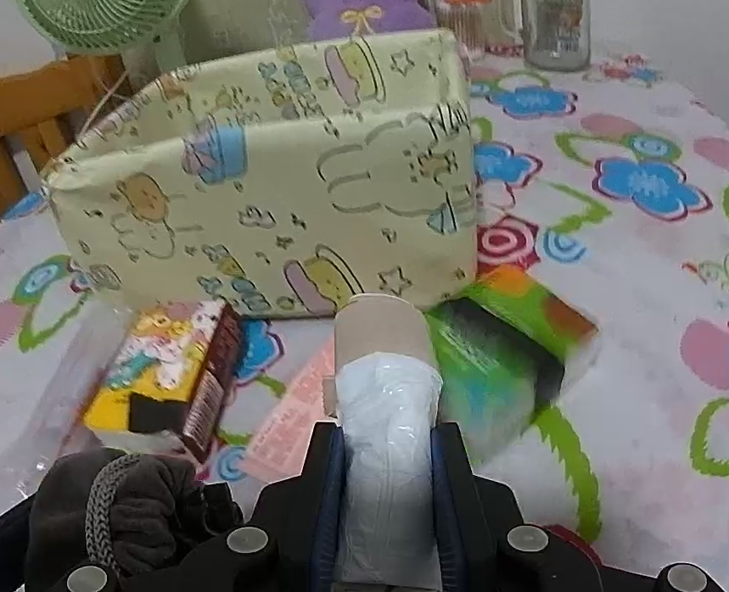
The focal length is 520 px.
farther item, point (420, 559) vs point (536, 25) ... Point (536, 25)
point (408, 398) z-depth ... 0.121 m
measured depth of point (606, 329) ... 0.212 m
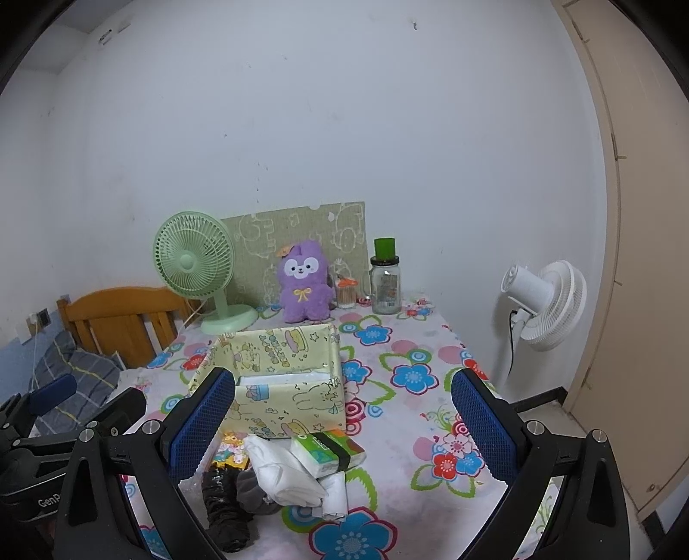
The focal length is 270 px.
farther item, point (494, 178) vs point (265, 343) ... Point (494, 178)
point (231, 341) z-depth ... 0.419 m
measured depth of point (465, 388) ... 0.094 m
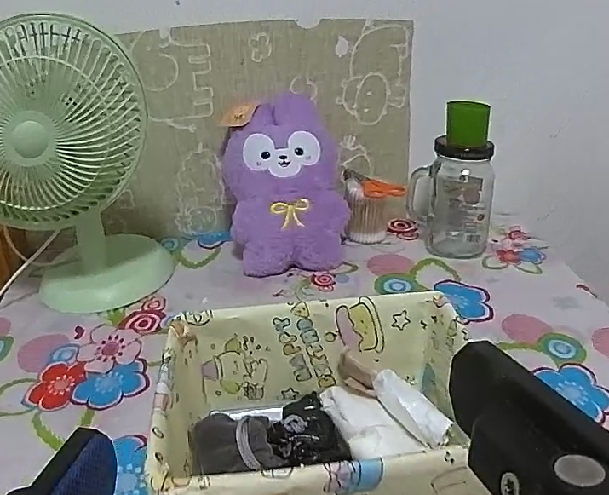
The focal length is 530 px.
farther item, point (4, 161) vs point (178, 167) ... Point (178, 167)
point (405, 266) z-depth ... 0.611 m
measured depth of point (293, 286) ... 0.581 m
